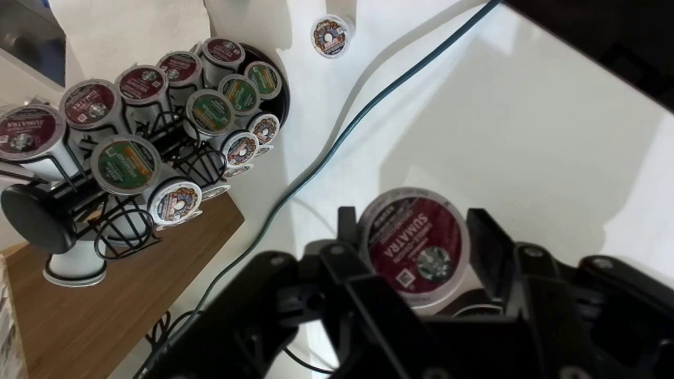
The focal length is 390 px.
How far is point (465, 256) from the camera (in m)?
0.145
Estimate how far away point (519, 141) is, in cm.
48.3
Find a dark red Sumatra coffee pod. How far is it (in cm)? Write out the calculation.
Position in the image: (415, 243)
Endpoints: (375, 200), (460, 283)
Apparent size = √((460 - 375)² + (283 - 200)²) = 119 px
Real size ≈ 4.4 cm
Distance = focal length · real size / apparent size = 390 · 4.4 / 119 = 14.4 cm
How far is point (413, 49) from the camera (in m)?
0.466
